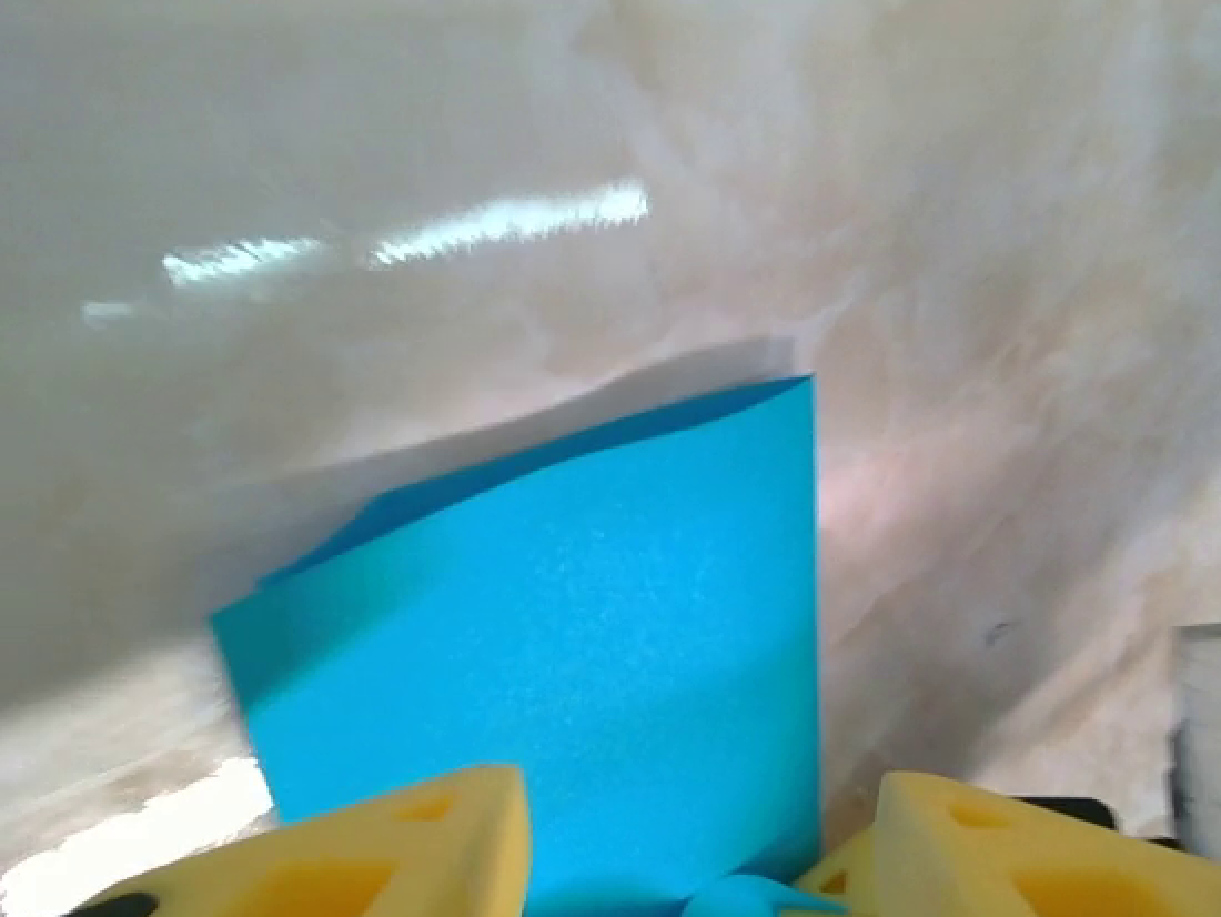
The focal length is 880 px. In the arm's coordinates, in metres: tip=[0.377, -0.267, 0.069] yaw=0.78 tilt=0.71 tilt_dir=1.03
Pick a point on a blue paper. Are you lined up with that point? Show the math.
Blue paper: at (584, 616)
Spot straight below the gripper: (505, 657)
Error right in the image ~ 0.013 m
Error up in the image ~ 0.004 m
Image right, in the arm's axes = (cos(yaw), sin(yaw)) = (cos(0.78), sin(0.78)) = (0.711, 0.703)
Image up, in the arm's axes = (-sin(yaw), cos(yaw)) = (-0.703, 0.711)
Move = error right * image right + error up * image up = 0.013 * (0.711, 0.703) + 0.004 * (-0.703, 0.711) = (0.006, 0.012) m
Goal = tip + move = (0.377, -0.267) + (0.006, 0.012) = (0.383, -0.255) m
Distance to move = sqrt(0.006**2 + 0.012**2) = 0.013 m
Lined up (within 0.02 m)? 0.013 < 0.02, so yes
